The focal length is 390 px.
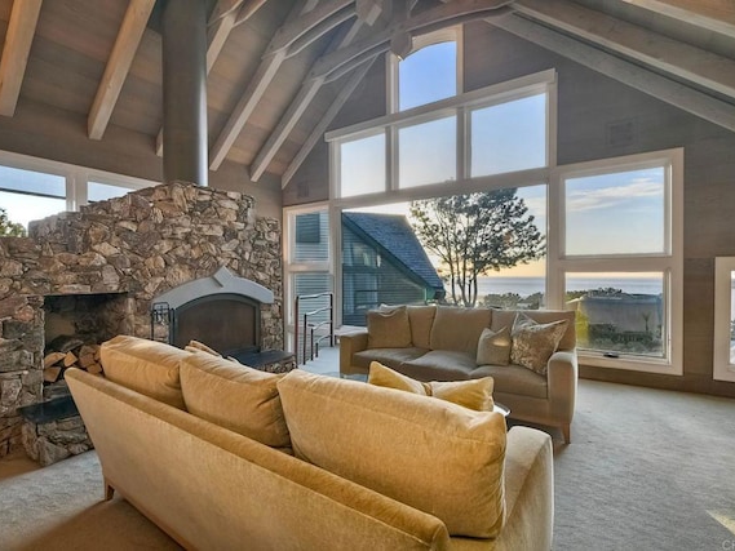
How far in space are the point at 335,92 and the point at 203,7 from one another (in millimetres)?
2700

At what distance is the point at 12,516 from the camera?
2005 mm

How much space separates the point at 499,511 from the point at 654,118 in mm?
4854

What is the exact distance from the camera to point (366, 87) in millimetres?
6327

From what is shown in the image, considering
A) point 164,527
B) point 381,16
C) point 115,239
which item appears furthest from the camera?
point 381,16

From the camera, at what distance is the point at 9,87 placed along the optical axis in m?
3.73

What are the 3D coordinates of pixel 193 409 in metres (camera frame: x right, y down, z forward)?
(-0.74, 0.56, 1.60)

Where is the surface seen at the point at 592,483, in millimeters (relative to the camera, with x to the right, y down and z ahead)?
(1347, 1251, 2380)

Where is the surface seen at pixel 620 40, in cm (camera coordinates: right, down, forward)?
(232, -216, 365)

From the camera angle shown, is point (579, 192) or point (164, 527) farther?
point (579, 192)

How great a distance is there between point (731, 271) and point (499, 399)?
2885 millimetres

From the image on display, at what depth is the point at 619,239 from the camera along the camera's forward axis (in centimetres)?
458

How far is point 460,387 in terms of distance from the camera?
150 centimetres

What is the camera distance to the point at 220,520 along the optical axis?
4.37 ft

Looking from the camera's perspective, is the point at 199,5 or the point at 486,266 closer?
the point at 199,5

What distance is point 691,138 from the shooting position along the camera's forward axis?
163 inches

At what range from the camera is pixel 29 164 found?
13.4 ft

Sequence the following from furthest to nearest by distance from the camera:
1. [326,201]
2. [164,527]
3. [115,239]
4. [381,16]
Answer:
1. [326,201]
2. [381,16]
3. [115,239]
4. [164,527]

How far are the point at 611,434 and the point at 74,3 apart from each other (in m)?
6.34

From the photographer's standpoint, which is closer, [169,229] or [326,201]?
[169,229]

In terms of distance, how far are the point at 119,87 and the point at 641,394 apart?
21.6ft

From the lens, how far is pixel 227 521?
129 cm

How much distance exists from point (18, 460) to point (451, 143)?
5706 mm
